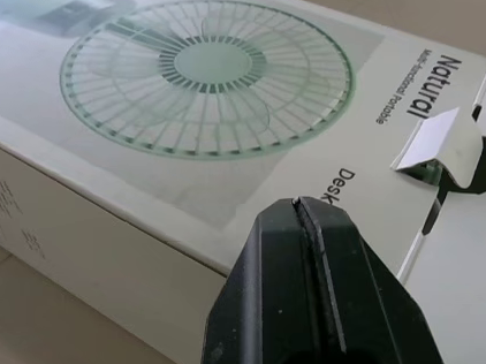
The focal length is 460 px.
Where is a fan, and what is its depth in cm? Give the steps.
Position in the image: (184, 78)
Endpoints: (61, 79), (352, 79)
Size in pixels = 352 − 61 = 291 px
Real size ≈ 10.5 cm
Depth = focal length × real size ÷ size in pixels = 460 × 10.5 ÷ 291 = 16.6 cm
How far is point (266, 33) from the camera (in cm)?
19.1
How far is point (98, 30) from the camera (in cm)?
18.4
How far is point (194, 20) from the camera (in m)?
0.195
